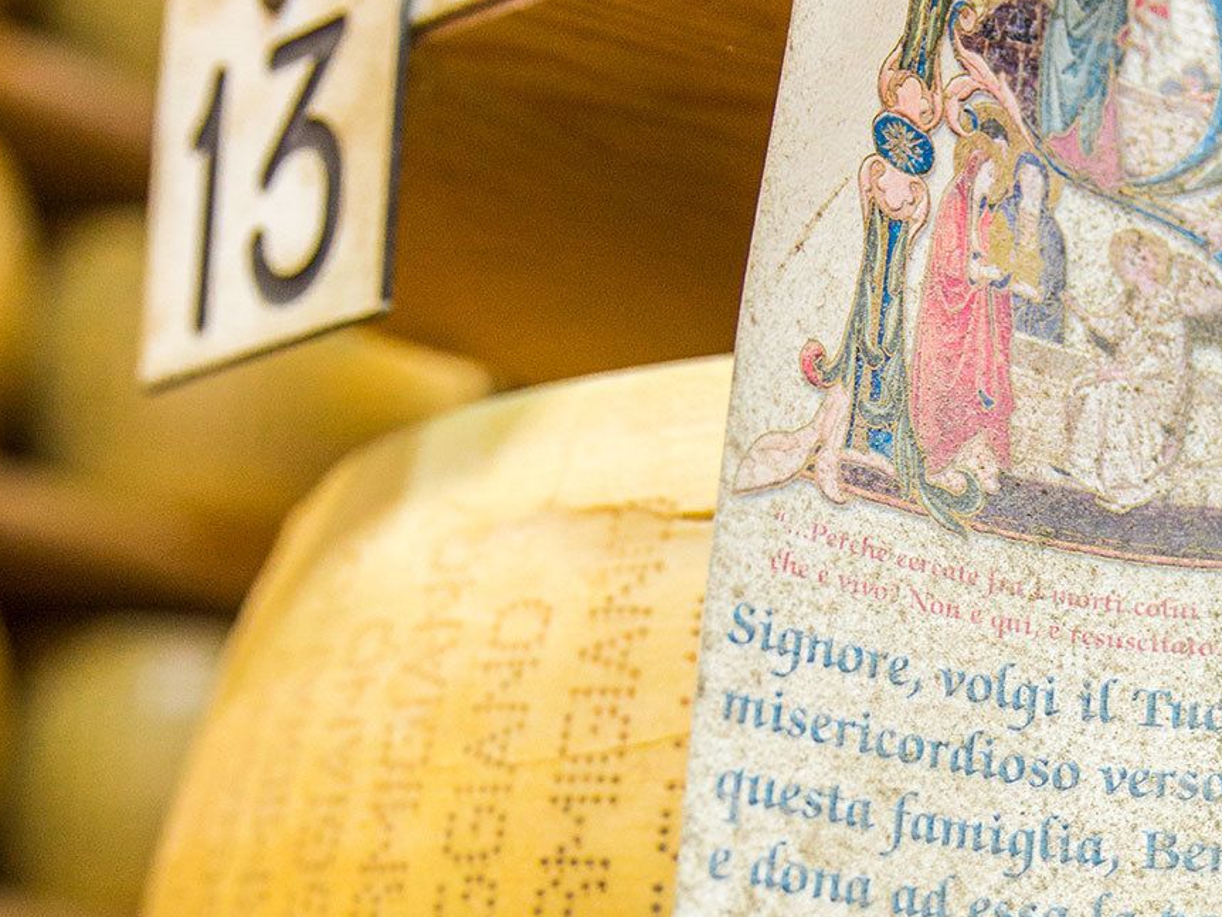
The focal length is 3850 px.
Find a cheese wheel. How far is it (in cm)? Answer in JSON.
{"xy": [224, 417], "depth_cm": 257.2}
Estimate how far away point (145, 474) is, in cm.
257.7
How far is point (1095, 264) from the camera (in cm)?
132.3
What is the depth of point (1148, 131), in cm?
134.9
